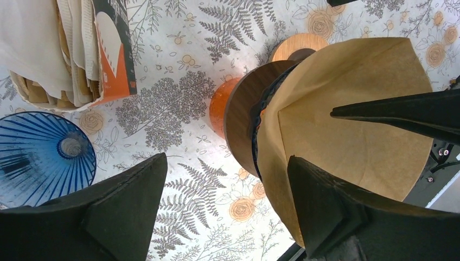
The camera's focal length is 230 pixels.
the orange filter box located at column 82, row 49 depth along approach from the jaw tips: 67 mm
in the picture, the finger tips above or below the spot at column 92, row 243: above
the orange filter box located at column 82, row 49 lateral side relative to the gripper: left
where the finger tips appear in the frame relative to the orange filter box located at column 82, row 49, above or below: below
